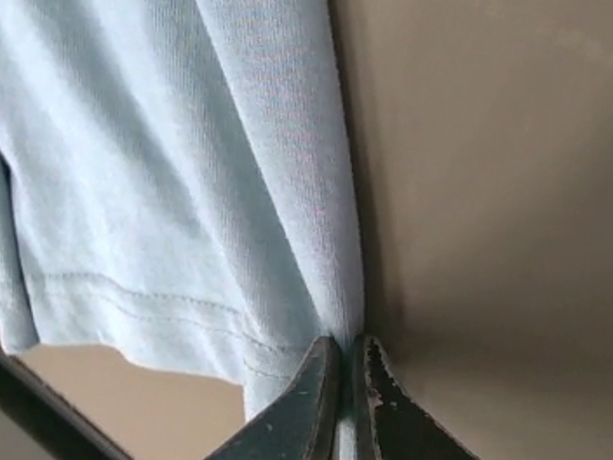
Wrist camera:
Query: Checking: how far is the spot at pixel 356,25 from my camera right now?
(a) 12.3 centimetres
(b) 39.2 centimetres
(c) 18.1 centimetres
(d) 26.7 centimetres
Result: a
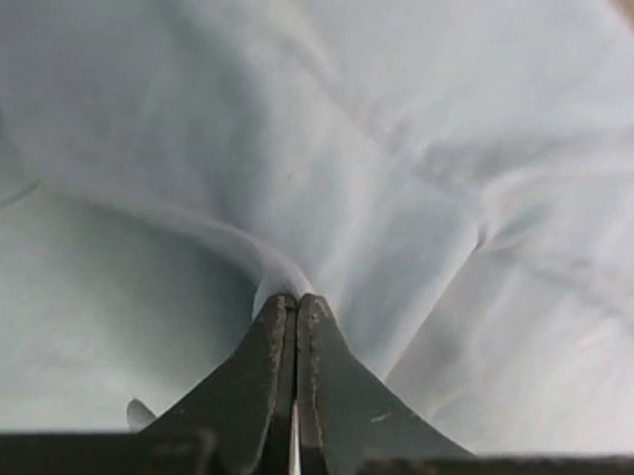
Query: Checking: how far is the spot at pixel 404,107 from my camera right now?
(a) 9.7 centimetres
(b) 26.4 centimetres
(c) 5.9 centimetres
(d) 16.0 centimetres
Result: b
